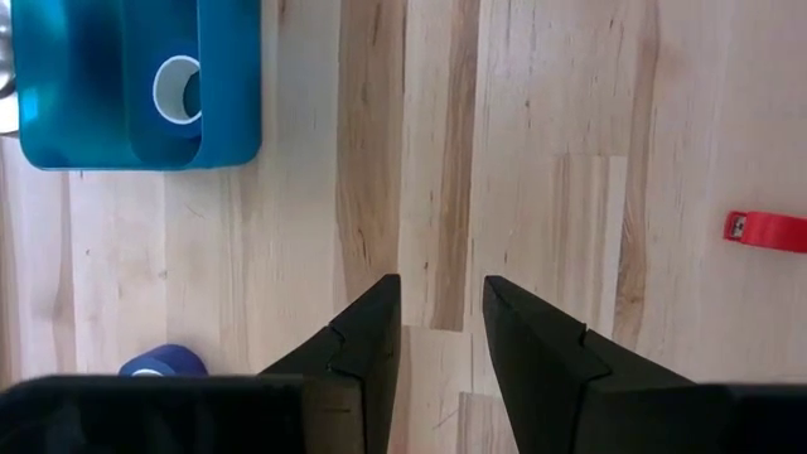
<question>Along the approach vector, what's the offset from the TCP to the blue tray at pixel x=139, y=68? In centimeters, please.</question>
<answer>21.8</answer>
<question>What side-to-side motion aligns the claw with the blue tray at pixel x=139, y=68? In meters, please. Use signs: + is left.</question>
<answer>+0.204</answer>
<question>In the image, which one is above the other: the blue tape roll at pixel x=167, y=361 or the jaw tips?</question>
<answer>the jaw tips</answer>
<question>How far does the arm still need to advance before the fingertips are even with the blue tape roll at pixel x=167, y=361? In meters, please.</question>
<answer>0.142</answer>
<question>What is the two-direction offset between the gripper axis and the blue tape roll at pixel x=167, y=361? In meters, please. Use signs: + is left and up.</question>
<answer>+0.181, -0.130</answer>
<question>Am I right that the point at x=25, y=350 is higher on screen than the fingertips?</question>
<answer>no</answer>
